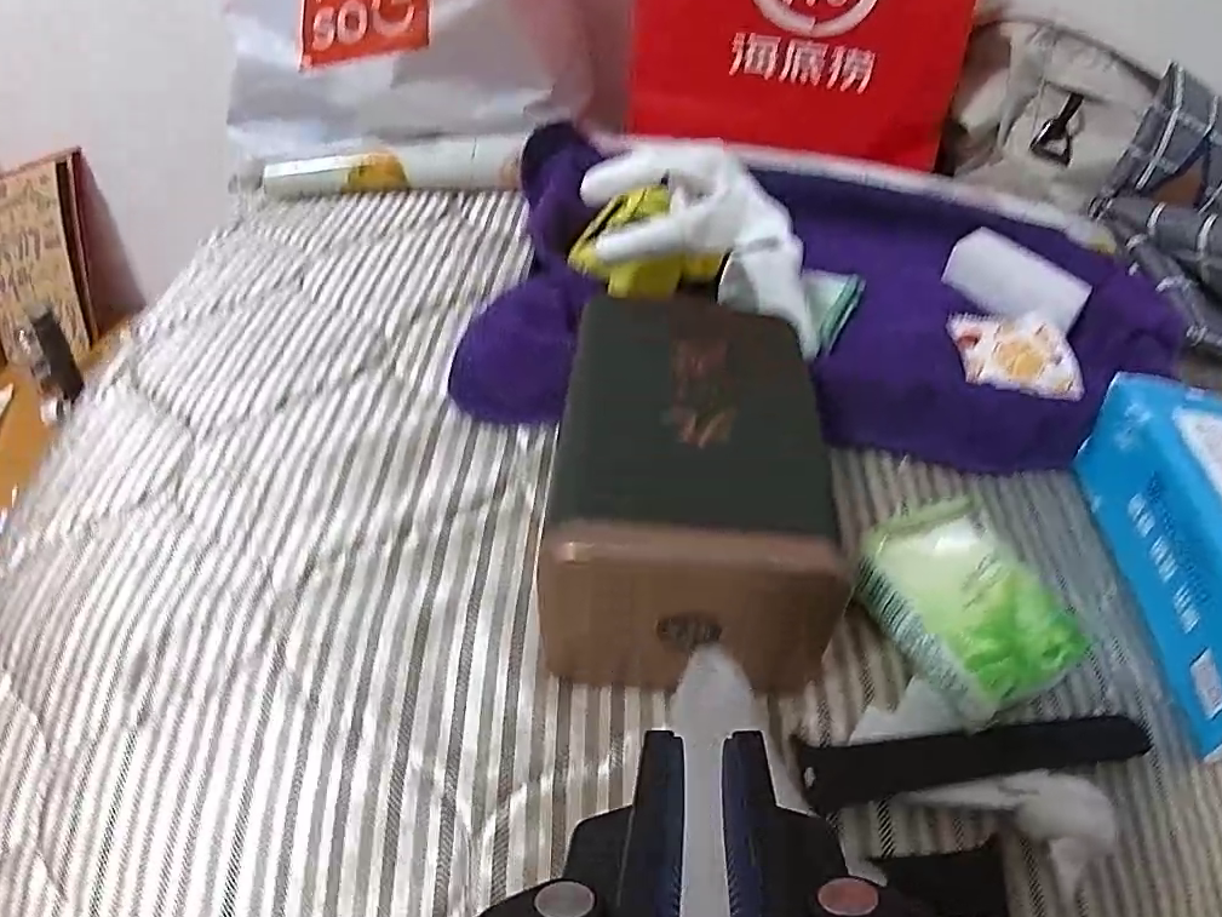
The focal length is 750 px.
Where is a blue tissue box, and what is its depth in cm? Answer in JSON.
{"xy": [1220, 560], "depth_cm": 22.1}
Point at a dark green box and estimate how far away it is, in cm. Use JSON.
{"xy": [687, 451], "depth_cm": 20.2}
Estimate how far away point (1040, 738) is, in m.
0.227
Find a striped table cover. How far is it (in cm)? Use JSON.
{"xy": [227, 572], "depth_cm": 23.3}
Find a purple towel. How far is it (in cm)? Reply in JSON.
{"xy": [902, 328], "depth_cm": 36.0}
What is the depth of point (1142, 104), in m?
0.411
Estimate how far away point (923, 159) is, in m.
0.472
